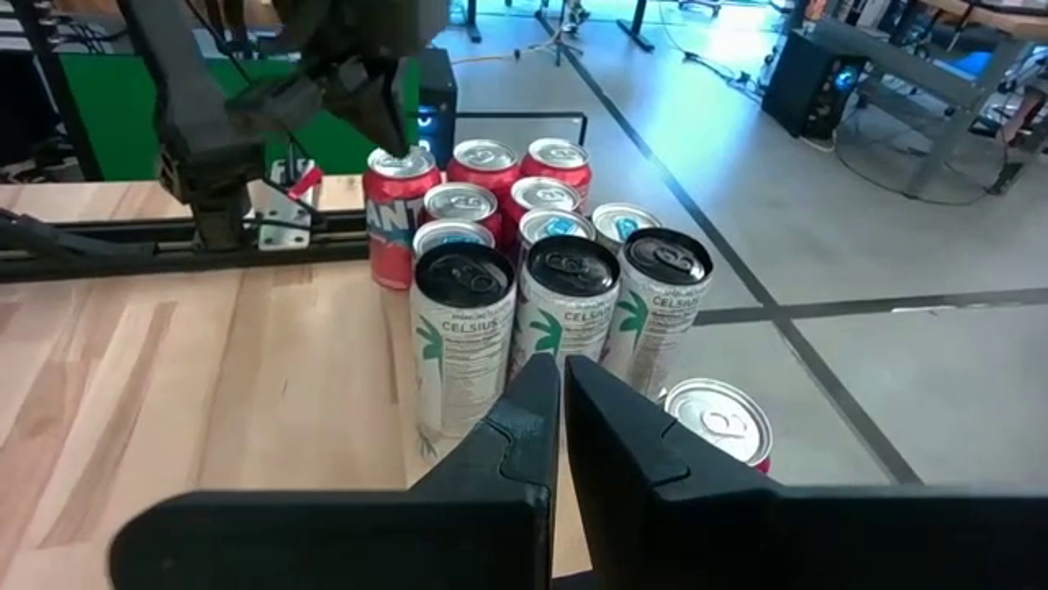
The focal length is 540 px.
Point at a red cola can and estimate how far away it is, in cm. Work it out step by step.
Pixel: (464, 202)
Edges: (424, 195), (501, 218)
Span in pixels = sqrt((501 - 424)^2 + (218 - 195)^2) = 80 px
True span: about 6.0 cm
Distance = focal length * true span / span in pixels = 540 * 6.0 / 80 = 40.5 cm
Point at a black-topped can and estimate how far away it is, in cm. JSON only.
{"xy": [569, 267], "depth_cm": 30.0}
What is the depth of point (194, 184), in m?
0.497
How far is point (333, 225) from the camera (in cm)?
61.0
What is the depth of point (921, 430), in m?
1.553
